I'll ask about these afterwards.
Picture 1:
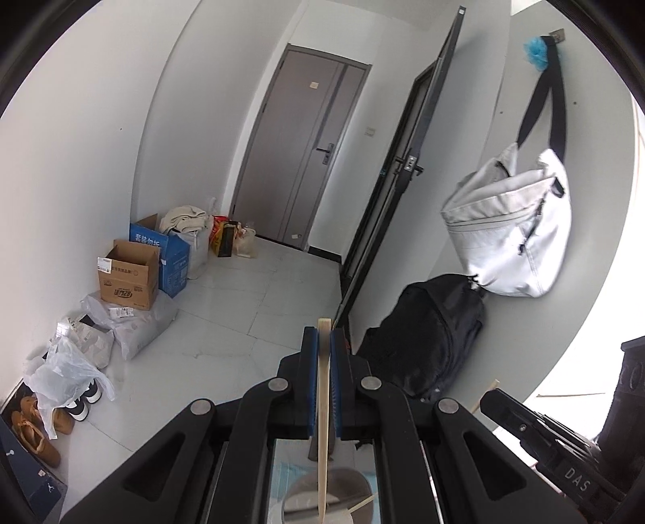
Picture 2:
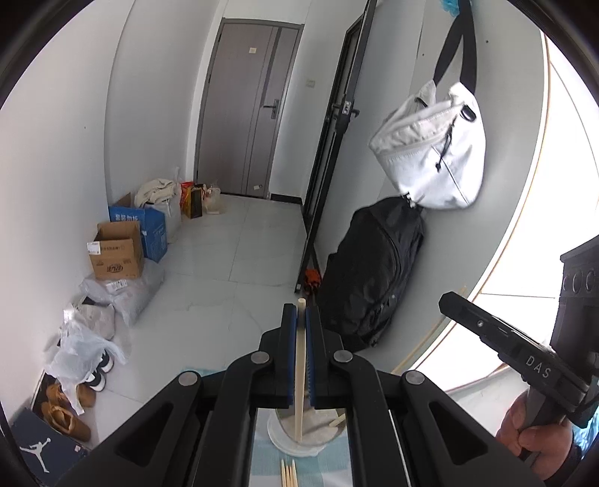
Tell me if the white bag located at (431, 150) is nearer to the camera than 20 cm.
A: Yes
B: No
B
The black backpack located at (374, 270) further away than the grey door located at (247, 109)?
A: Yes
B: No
B
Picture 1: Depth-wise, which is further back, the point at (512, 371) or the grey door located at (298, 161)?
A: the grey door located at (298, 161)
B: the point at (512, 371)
A
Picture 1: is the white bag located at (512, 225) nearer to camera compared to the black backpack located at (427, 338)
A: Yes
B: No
A
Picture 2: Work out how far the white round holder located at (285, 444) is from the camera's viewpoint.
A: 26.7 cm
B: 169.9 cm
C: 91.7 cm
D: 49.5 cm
A
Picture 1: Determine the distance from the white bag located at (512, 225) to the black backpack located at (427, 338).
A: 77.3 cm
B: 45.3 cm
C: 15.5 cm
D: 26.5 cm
D
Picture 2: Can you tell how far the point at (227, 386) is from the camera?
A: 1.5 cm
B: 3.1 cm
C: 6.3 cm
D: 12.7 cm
C
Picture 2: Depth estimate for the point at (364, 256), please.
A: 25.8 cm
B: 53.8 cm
B
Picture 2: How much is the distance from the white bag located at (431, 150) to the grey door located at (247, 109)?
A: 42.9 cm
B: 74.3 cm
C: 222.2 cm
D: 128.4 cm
C
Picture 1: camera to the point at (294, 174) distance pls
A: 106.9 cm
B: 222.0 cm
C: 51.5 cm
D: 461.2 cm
B
